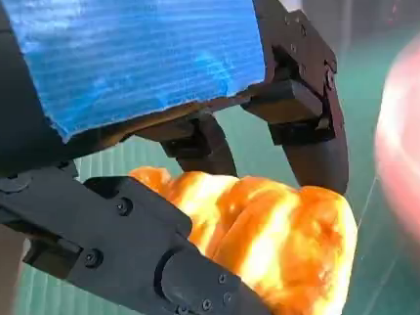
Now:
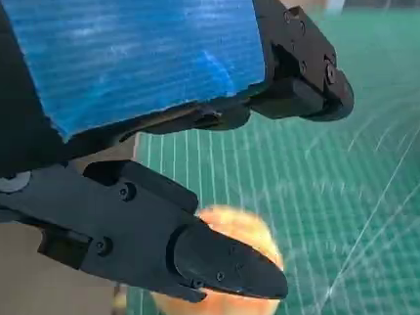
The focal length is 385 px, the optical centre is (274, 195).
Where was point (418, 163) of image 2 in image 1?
[366, 262]
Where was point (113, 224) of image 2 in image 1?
on the gripper
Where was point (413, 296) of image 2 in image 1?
out of view
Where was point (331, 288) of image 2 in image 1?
out of view
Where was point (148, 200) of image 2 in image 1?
on the gripper
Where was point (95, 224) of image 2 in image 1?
on the gripper
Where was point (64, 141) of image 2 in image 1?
on the gripper
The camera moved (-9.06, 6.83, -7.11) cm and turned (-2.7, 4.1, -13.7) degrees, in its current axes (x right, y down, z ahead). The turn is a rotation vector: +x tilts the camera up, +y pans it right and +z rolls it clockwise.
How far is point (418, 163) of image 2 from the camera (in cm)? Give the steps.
Match in image 1: (366, 262)
Lens distortion: small
With the camera's turn undone = (366, 262) rotated by (2.7, -4.1, 13.7) degrees = (321, 259)
Shift in x = 321 − 418 = -97 px
Pixels from centre = 321 − 274 = 47 px
Depth = (focal length × move right − pixels from centre × move ahead) ÷ shift = (385 × (-9.06) − 47 × (-7.11)) ÷ (-97) = (-3488.1 − (-334.17)) ÷ (-97) = -3153.93 ÷ (-97) = 32.5 cm
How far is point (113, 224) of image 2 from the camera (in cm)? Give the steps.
Match in image 1: it moves with the camera, so can't triangulate
Depth by eye ≈ 8.3 cm
